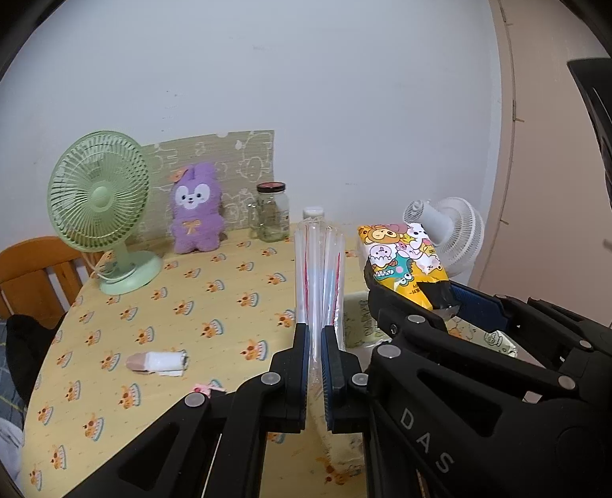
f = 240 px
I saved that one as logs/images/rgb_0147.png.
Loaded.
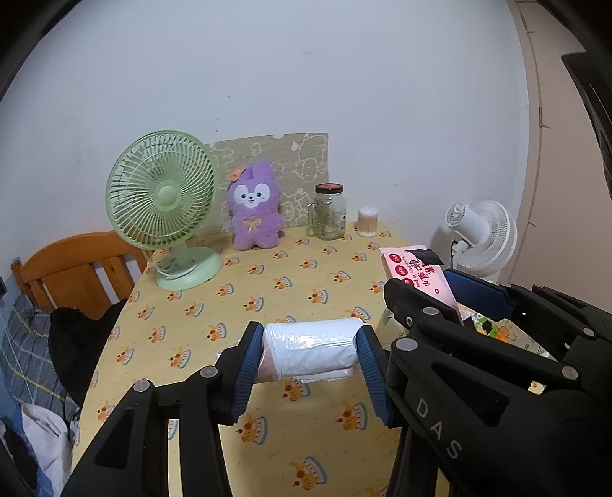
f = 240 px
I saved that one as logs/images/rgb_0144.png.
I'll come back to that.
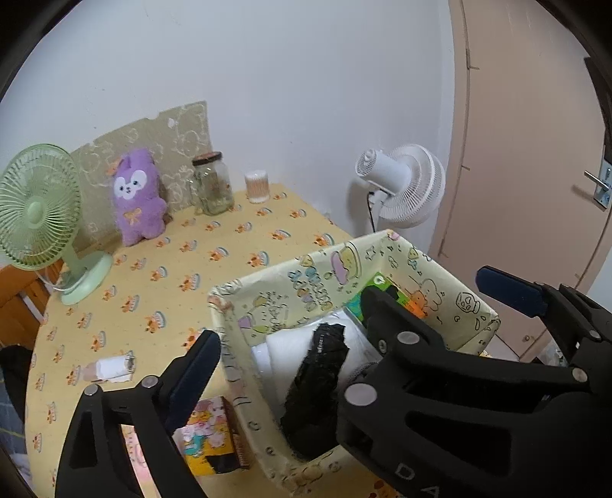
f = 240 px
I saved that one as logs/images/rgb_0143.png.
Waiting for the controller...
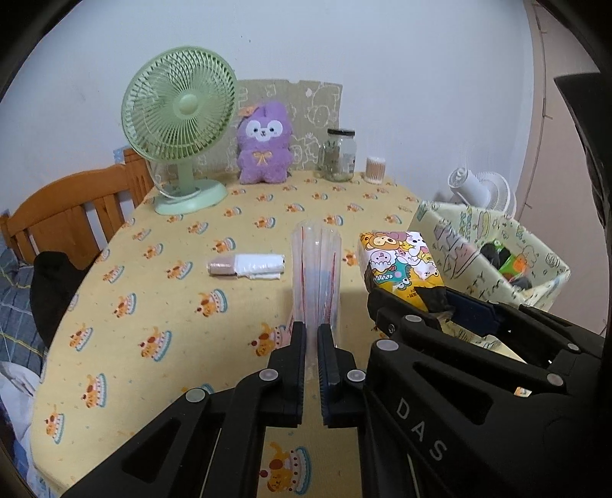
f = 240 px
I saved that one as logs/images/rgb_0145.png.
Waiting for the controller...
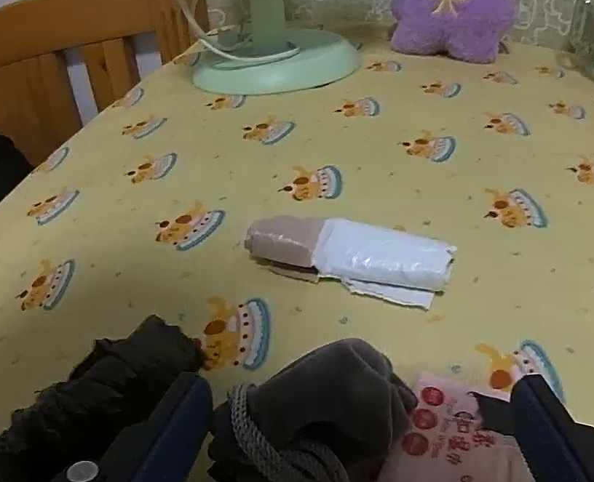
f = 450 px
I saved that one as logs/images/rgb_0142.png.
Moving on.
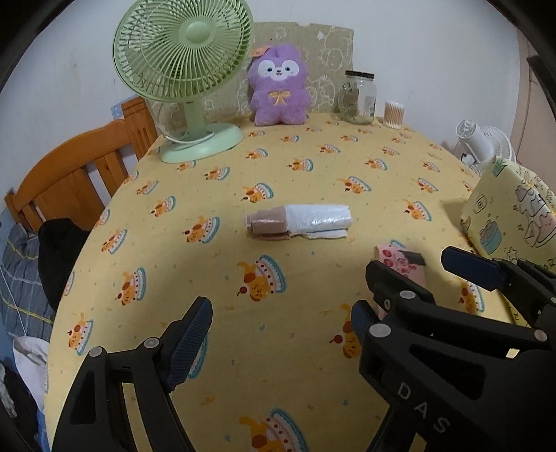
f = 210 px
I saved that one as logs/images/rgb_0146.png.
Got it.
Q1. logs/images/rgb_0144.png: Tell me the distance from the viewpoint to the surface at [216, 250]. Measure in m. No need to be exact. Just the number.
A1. 0.59

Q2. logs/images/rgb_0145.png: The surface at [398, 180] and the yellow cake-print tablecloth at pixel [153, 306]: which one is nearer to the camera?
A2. yellow cake-print tablecloth at pixel [153, 306]

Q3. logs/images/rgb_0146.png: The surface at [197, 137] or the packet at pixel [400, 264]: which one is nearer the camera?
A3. packet at pixel [400, 264]

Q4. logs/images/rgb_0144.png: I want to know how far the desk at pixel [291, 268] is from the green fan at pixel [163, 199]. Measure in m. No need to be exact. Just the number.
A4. 0.30

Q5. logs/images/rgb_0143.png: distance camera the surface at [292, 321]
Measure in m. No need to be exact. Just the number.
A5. 0.23

